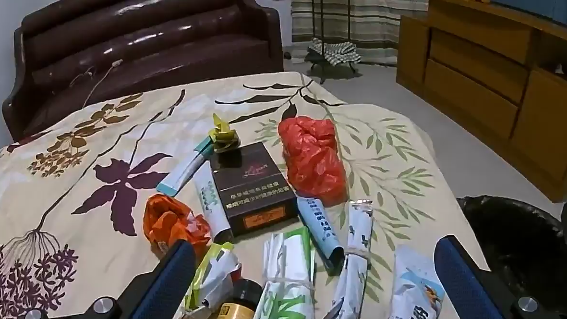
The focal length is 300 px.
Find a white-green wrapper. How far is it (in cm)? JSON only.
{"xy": [284, 317], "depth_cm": 14.1}
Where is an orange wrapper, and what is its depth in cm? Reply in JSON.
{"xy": [169, 220], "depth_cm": 18.7}
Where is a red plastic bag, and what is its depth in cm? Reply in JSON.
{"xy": [316, 172], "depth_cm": 24.1}
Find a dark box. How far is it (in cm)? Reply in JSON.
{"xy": [257, 198], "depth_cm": 22.0}
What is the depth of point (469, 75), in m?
1.302
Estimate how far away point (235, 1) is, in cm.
200.2
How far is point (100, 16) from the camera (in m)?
1.486
